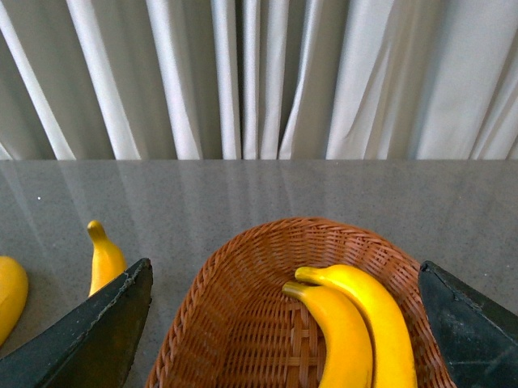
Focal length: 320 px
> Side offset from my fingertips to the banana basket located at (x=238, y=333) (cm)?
3.0 centimetres left.
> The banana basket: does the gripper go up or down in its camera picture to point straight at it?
Down.
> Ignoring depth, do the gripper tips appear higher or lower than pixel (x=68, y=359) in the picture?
Higher.
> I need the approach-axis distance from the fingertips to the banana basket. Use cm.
14.0 centimetres.
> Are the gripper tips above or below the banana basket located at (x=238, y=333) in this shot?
Above.
